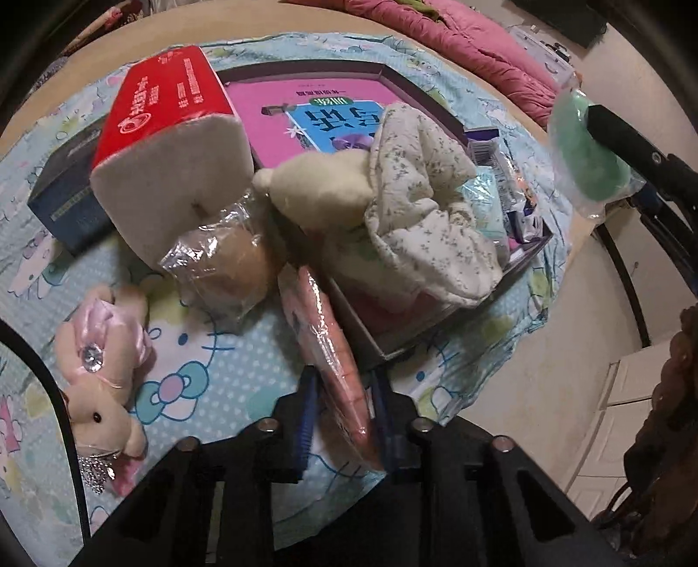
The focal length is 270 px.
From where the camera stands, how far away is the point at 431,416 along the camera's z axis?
15.0 cm

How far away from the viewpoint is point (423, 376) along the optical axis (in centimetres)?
15.0

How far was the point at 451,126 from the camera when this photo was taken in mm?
234

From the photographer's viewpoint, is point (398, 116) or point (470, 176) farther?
point (470, 176)

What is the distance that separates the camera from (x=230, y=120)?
0.274 feet

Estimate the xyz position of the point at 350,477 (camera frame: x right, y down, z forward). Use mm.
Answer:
(2, 94, 125)

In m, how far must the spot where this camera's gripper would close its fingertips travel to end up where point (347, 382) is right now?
0.026

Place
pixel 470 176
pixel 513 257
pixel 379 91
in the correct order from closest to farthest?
pixel 470 176 → pixel 513 257 → pixel 379 91

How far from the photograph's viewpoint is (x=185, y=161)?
0.088 meters

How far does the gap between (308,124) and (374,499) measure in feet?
0.943

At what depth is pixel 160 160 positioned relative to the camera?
79 millimetres

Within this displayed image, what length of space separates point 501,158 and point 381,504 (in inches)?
10.39

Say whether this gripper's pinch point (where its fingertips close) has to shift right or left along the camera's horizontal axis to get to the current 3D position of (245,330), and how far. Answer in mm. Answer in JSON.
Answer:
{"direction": "left", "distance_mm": 55}

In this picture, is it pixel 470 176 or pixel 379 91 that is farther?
pixel 379 91

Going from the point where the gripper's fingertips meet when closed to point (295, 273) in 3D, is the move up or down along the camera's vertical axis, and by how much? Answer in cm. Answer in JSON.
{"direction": "up", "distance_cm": 5.0}

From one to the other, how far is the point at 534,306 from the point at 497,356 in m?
0.073

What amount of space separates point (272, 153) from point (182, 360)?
0.520 feet

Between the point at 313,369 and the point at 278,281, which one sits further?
the point at 278,281

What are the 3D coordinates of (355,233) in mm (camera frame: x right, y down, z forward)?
(4, -33, 121)

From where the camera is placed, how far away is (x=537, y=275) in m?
0.215

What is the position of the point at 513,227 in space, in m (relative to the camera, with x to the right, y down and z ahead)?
(0.120, -0.056, 0.161)

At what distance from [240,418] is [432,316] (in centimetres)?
11.6

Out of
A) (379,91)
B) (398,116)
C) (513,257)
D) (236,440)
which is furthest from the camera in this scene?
(379,91)

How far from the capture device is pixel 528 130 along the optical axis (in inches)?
14.55

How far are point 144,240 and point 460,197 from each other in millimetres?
172

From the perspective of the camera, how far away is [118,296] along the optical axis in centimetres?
11.6

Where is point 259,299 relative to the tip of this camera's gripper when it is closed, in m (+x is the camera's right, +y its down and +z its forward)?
(-0.044, -0.038, 0.000)
